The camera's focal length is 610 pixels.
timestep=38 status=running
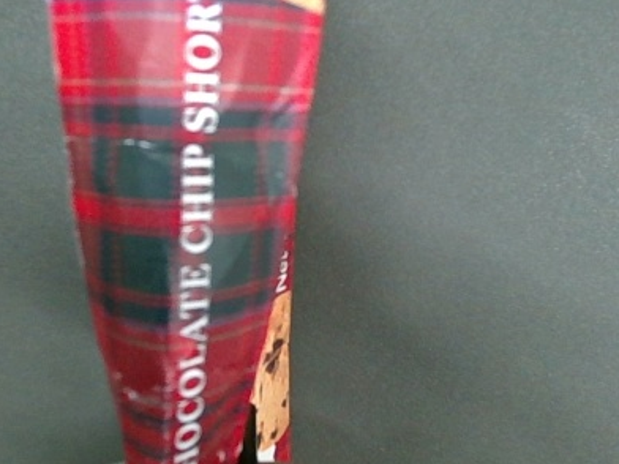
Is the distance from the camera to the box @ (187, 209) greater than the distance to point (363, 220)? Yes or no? no
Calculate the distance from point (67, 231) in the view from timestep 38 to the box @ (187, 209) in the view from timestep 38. roughly 4.4 inches
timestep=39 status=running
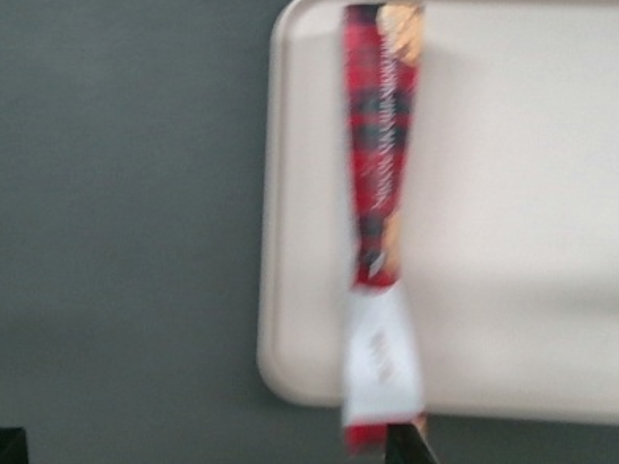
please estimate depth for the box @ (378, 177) roughly 12.2 inches
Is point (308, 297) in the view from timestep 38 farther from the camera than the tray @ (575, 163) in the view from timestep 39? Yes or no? no
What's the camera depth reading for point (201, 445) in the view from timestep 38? roughly 3.4 inches
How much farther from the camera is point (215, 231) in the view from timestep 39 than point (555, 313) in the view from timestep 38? 8.4 inches
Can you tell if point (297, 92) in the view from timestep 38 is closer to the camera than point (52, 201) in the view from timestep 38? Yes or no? yes
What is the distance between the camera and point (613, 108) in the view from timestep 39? roughly 15.7 inches
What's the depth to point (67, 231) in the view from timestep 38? roughly 6.7 inches
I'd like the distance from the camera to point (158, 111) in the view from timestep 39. roughly 15.4 inches
